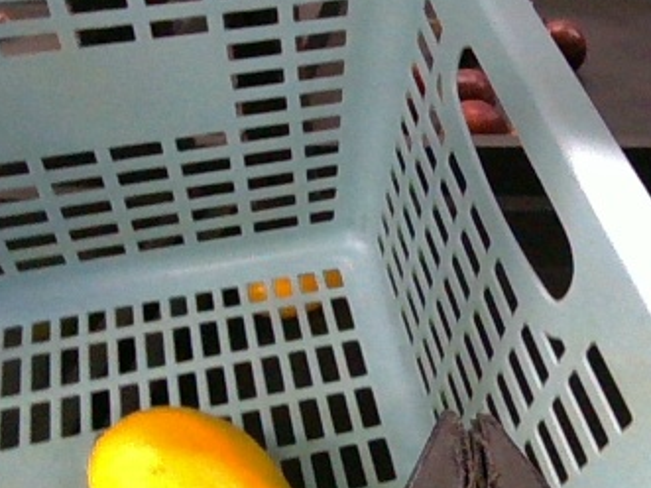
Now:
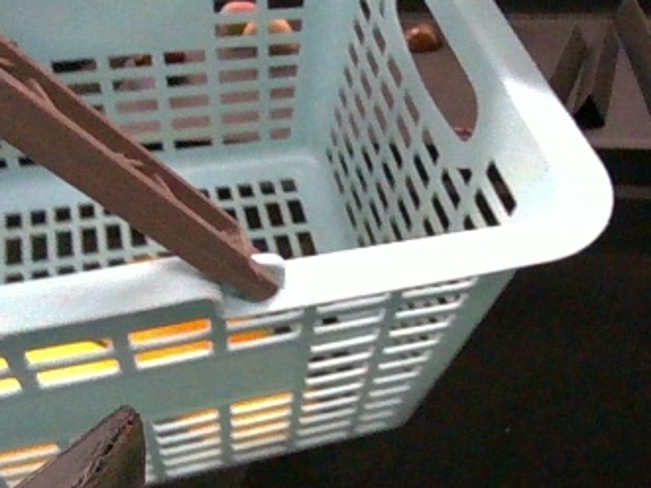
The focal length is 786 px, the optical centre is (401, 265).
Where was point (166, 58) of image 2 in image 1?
[179, 144]
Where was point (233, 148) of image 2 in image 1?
[266, 236]
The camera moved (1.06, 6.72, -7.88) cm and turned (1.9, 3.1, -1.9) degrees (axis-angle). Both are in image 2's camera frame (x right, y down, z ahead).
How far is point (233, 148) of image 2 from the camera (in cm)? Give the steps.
In image 1: (266, 236)
Lens distortion: small
Without the rotation = (266, 236) rotated by (-1.9, -3.1, 1.9) degrees = (223, 257)
Parallax in y = 257 - 148 = 109 px
Pixels from centre = 257 - 265 = -8 px
Depth = (focal length * move down - pixels from centre * move ahead) / parallax = (786 * 6.72 - (-8) * (-7.88)) / 109 = (5281.92 - 63.04) / 109 = 5218.88 / 109 = 47.9 cm
